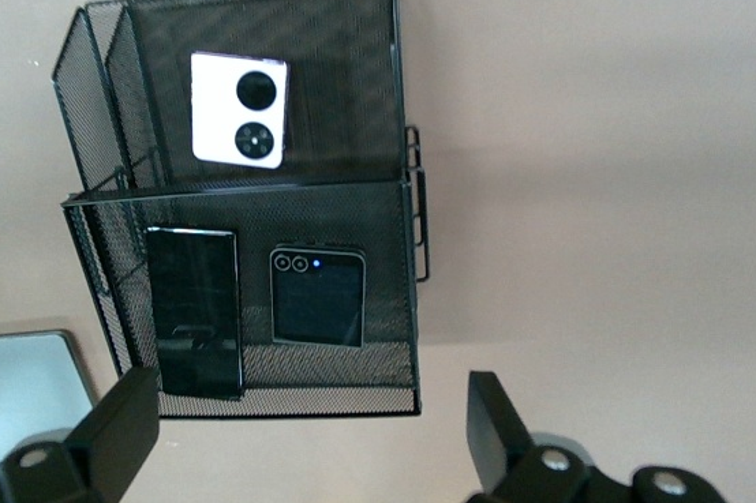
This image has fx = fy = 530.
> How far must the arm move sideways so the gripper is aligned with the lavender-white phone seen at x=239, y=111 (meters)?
Left 0.076 meters.
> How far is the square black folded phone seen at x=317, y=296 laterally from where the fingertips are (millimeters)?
Left 14 millimeters.
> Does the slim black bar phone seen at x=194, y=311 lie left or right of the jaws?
Left.
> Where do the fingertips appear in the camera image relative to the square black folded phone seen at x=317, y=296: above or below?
Below.
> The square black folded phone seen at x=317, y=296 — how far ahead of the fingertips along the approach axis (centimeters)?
23.3 centimeters.
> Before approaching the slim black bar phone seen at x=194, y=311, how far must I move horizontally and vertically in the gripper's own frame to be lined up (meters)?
Left 0.113 meters, then down 0.065 meters.
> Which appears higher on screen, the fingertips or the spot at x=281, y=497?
The fingertips.
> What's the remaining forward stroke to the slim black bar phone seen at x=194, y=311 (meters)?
0.252 meters.
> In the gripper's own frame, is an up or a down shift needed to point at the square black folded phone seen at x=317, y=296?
Down.
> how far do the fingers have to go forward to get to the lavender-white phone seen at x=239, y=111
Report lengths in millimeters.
267 millimeters.
